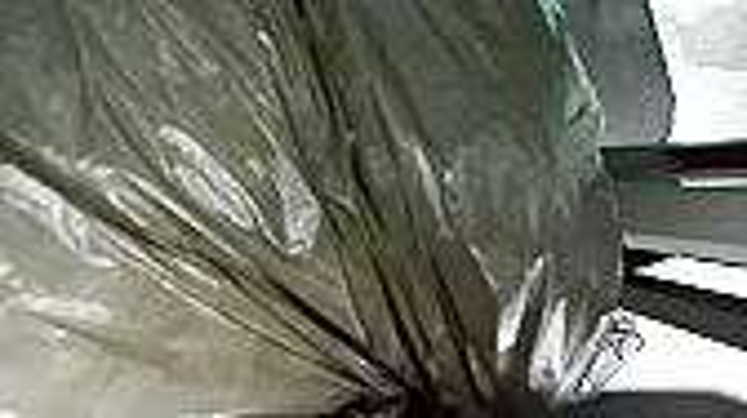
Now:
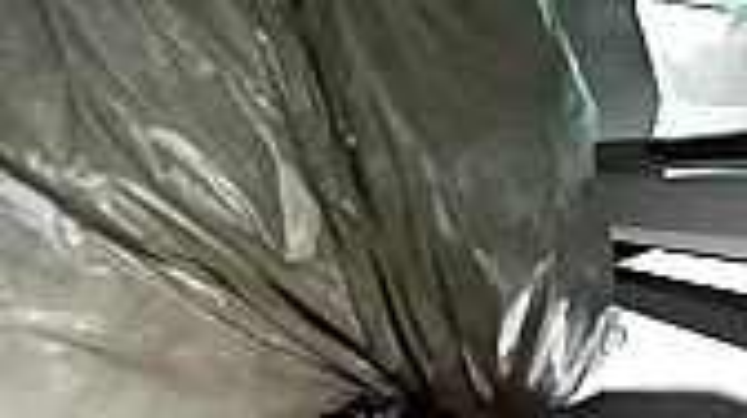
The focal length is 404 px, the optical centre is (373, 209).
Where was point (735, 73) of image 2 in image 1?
out of view
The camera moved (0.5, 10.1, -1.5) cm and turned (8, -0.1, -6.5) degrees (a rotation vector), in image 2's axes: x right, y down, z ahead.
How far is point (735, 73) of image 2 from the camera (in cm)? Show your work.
In image 1: out of view, so can't triangulate
Depth by eye: about 98.6 cm
